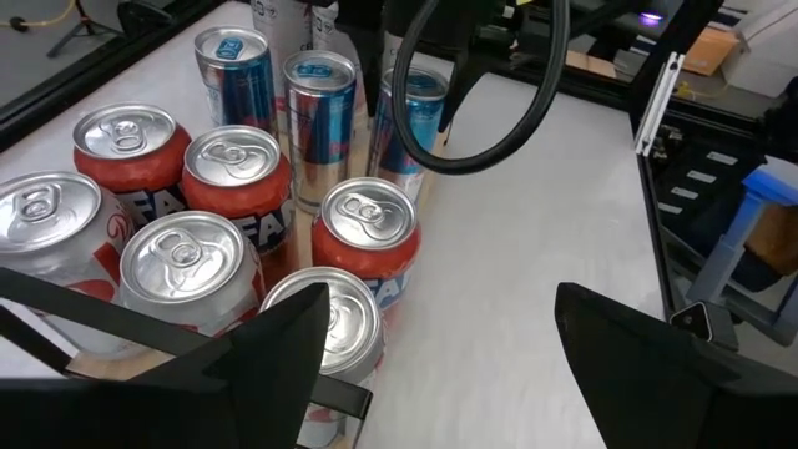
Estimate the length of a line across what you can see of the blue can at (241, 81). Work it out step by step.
True size ≈ 4.8 cm
Edges: (206, 85), (272, 78)
Apparent size = √((272 − 206)² + (85 − 78)²) = 66 px
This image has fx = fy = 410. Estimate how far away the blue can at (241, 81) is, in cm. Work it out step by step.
Depth = focal length × true size / apparent size = 410 × 4.8 / 66 = 29.8 cm
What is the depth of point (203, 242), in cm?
20.4
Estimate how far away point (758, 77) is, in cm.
280.7
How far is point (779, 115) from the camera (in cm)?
64.9
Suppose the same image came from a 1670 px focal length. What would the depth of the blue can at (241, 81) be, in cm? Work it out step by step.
Depth = focal length × true size / apparent size = 1670 × 4.8 / 66 = 121.5 cm
